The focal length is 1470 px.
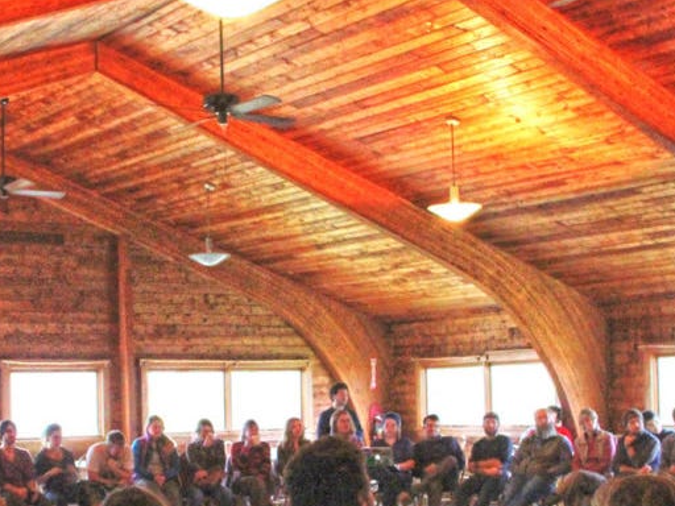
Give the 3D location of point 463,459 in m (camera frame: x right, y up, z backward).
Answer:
(1.06, -1.74, -12.48)

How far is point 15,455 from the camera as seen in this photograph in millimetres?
11559

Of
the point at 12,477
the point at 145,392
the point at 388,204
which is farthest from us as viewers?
the point at 145,392

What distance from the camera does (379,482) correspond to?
12356 millimetres

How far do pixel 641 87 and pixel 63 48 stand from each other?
4.41 metres

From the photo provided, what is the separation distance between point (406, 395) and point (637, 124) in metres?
7.84

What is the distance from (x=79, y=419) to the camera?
52.7ft

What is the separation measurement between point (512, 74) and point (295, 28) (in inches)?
61.0

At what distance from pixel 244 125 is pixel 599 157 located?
9.88ft

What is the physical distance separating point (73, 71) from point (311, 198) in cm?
322

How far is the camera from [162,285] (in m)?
16.6

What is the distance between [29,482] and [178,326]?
5.37 m

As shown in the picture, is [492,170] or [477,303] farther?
[477,303]

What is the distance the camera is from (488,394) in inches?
652

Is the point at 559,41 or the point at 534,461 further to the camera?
the point at 534,461

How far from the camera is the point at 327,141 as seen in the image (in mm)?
12695

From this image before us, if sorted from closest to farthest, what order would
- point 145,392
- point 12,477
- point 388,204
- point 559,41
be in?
point 559,41, point 12,477, point 388,204, point 145,392

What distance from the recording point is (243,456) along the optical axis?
12.5 meters

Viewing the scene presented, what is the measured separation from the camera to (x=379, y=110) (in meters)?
11.7

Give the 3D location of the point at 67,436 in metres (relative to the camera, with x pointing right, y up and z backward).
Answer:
(-2.94, -2.00, -15.83)

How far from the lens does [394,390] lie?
1760 cm

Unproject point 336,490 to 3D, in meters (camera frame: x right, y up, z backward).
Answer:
(0.00, -0.41, -2.51)
